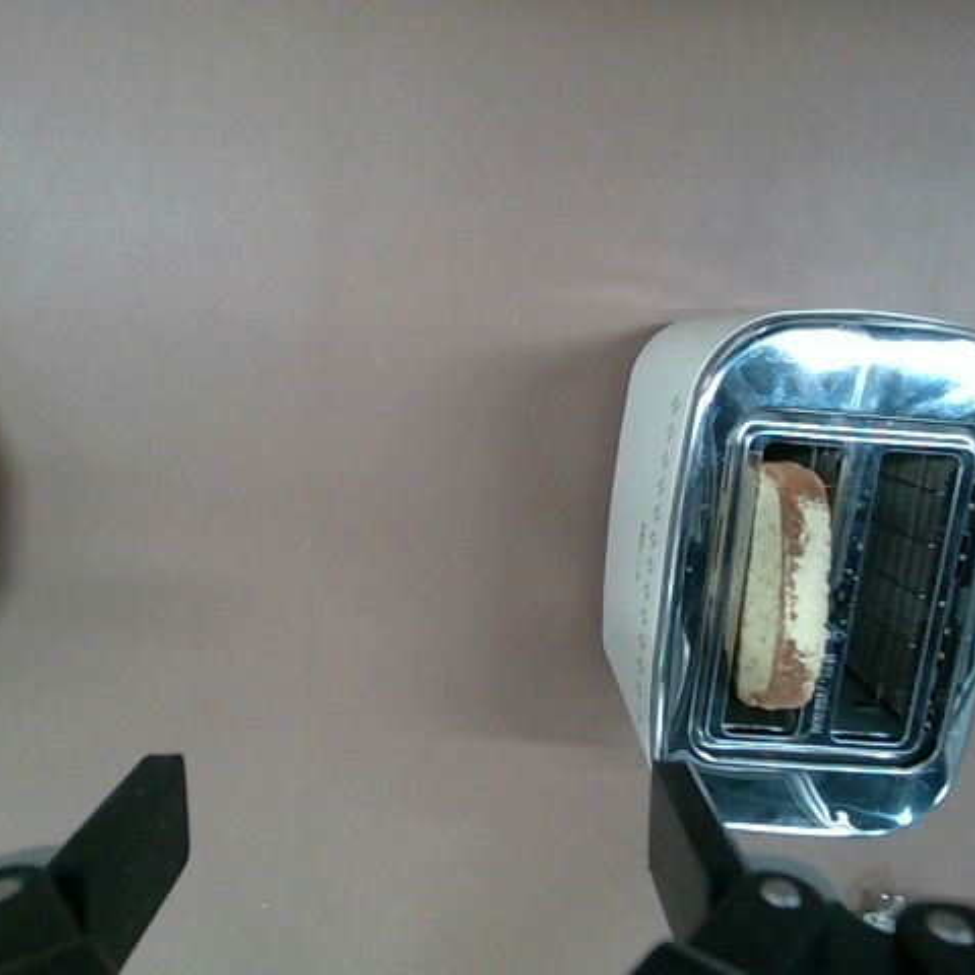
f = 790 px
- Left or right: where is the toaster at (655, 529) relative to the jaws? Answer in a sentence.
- Compared with the jaws, the toaster at (655, 529) is off to the right.
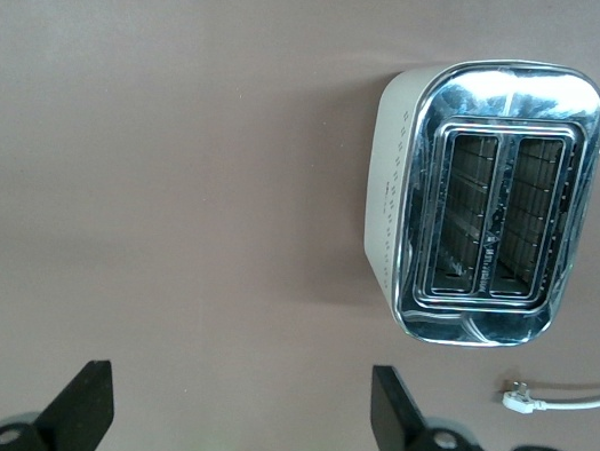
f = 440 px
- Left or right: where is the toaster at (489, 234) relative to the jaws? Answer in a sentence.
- Compared with the jaws, the toaster at (489, 234) is off to the right.
